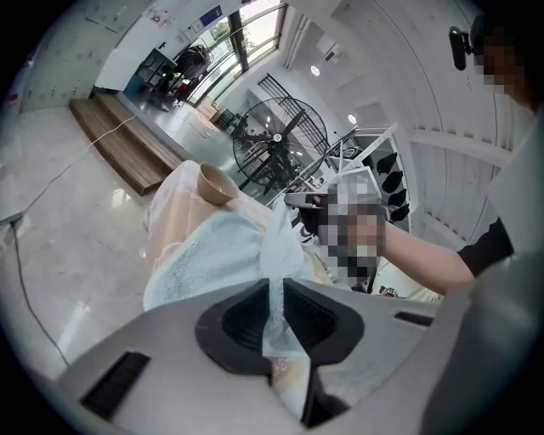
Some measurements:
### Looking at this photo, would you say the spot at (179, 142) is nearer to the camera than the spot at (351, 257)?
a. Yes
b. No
b.

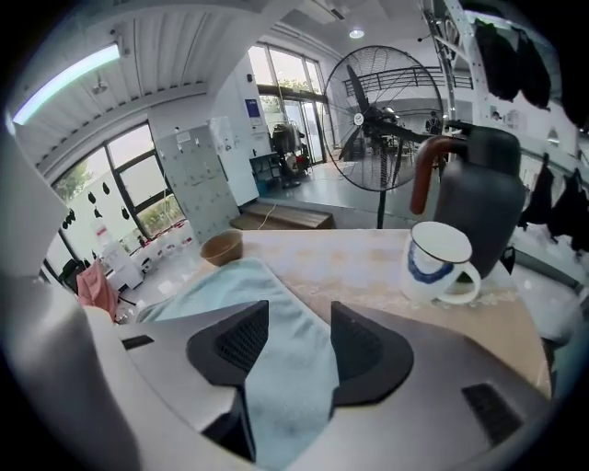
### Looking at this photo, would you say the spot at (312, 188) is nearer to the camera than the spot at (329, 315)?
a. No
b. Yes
a.

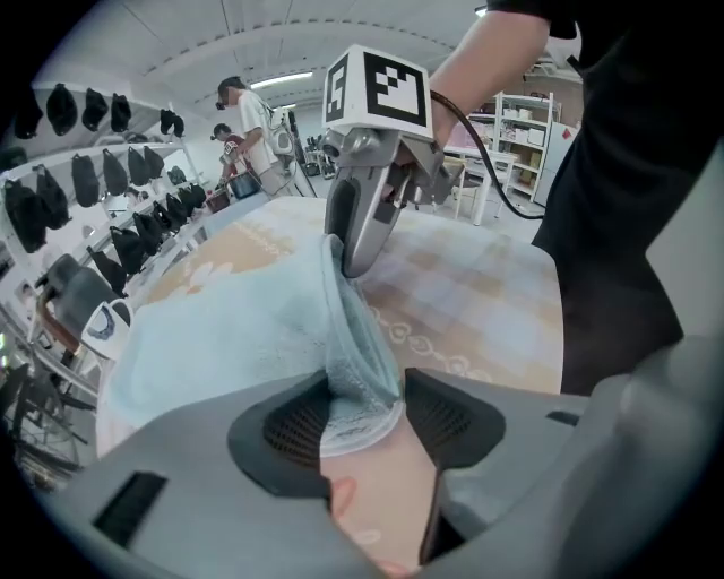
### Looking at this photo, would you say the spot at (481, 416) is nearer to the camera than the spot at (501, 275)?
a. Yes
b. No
a.

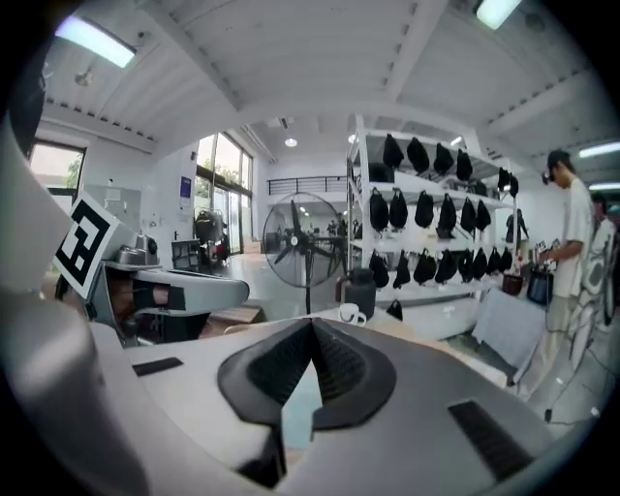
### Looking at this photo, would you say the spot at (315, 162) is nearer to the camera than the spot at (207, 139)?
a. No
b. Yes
a.

